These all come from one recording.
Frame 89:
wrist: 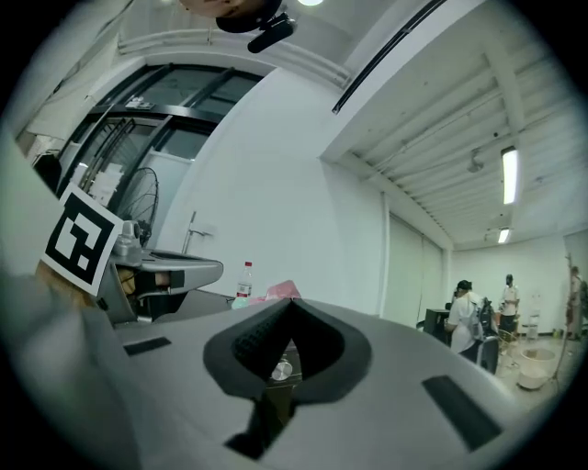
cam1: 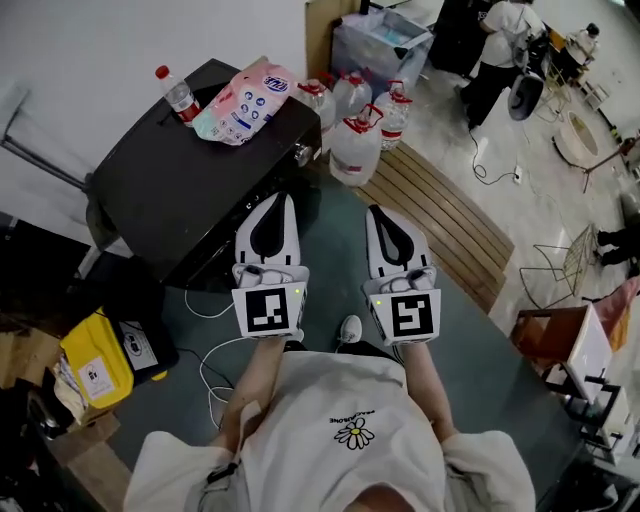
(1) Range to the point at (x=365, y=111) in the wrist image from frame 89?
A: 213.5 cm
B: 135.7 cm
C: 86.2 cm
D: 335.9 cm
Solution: C: 86.2 cm
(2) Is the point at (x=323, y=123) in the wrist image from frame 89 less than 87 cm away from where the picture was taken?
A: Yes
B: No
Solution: B: No
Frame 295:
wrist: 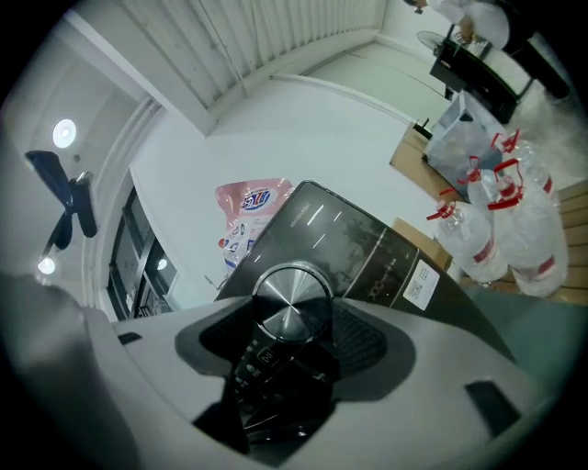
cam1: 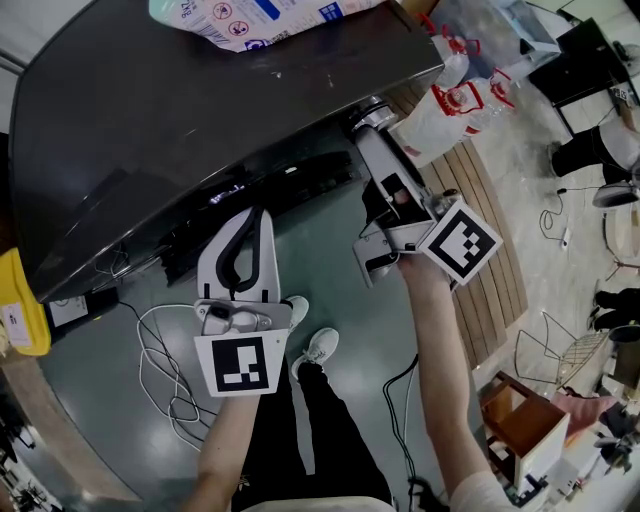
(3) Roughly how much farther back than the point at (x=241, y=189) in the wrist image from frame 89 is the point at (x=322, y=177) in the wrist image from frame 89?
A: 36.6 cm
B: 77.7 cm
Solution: A: 36.6 cm
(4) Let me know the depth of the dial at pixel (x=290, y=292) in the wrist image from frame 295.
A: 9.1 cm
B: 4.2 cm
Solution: A: 9.1 cm
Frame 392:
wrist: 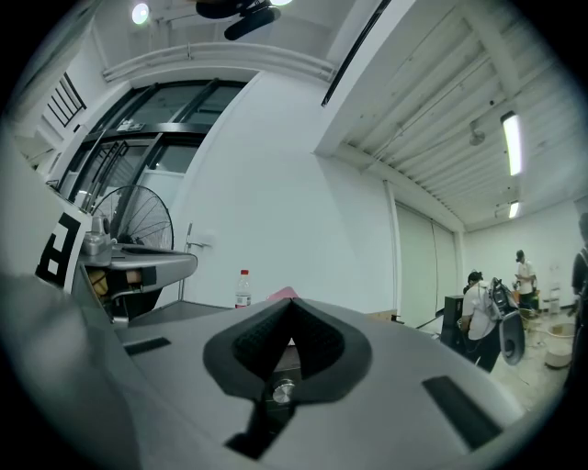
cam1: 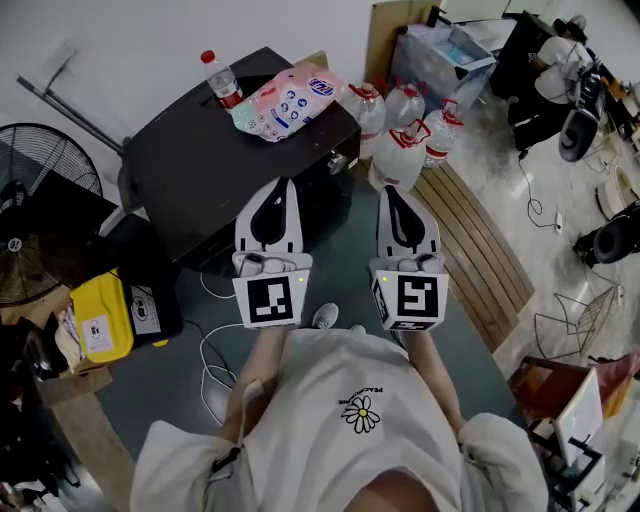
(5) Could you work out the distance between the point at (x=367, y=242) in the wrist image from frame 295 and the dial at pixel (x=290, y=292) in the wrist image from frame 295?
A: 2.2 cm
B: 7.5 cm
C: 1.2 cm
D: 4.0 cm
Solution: B: 7.5 cm
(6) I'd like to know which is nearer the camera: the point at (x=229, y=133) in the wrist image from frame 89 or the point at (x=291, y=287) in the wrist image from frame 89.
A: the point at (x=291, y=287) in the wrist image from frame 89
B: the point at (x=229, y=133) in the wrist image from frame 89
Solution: A: the point at (x=291, y=287) in the wrist image from frame 89
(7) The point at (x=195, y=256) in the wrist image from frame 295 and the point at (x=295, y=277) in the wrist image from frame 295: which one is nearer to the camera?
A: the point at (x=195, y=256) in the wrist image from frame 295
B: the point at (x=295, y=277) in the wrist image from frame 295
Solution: B: the point at (x=295, y=277) in the wrist image from frame 295
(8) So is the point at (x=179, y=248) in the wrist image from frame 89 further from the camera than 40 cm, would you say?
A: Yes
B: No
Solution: A: Yes
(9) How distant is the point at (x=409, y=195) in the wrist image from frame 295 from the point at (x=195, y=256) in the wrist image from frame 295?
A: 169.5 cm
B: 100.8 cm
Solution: A: 169.5 cm
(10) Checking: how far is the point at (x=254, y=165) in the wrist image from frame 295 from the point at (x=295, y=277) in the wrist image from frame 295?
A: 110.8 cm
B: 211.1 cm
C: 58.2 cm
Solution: A: 110.8 cm
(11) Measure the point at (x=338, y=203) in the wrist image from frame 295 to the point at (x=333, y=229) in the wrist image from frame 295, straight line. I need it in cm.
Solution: 2.7 cm
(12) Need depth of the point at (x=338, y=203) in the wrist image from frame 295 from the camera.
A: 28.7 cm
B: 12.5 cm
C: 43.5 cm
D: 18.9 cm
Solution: B: 12.5 cm
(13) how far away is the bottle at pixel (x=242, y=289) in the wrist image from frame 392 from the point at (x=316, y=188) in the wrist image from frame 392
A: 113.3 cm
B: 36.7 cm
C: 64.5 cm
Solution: A: 113.3 cm
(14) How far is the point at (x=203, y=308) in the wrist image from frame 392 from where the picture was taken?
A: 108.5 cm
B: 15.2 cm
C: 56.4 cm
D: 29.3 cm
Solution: C: 56.4 cm
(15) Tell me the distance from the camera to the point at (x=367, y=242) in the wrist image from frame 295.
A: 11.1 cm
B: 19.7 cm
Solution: A: 11.1 cm
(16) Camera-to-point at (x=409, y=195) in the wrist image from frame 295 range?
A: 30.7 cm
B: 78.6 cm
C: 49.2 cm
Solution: B: 78.6 cm
